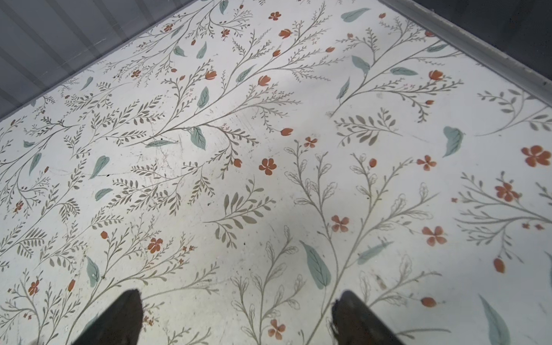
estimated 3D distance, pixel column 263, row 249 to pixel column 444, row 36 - 26.3 centimeters
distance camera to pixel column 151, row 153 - 27.8 centimeters
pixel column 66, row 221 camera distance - 25.8 centimeters
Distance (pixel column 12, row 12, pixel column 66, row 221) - 31.5 centimeters
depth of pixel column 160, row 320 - 20.4 centimeters
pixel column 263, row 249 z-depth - 21.5 centimeters
